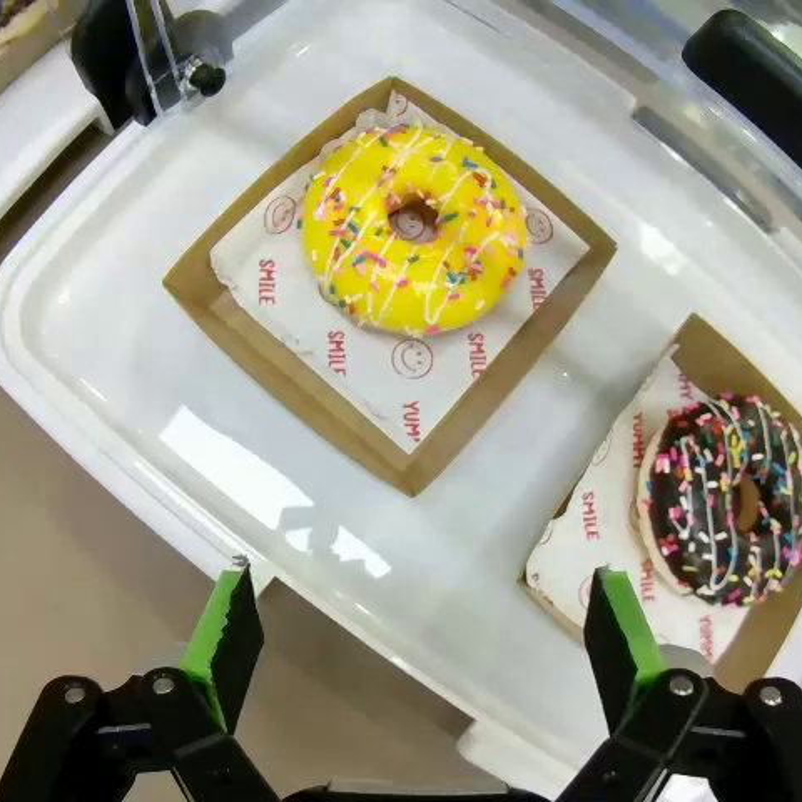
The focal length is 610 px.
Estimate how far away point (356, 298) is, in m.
0.23
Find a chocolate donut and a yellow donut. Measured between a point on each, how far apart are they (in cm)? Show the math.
Chocolate donut: at (717, 443), depth: about 22.4 cm
Yellow donut: at (395, 284), depth: about 22.5 cm
Gap across the image: about 14.5 cm
Depth gap = 22.5 - 22.4 = 0.1 cm
Total distance = sqrt(gap across the image^2 + depth gap^2) = sqrt(14.5^2 + 0.1^2) = 14.5 cm
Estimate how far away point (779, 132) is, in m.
0.07
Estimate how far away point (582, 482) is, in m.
0.24
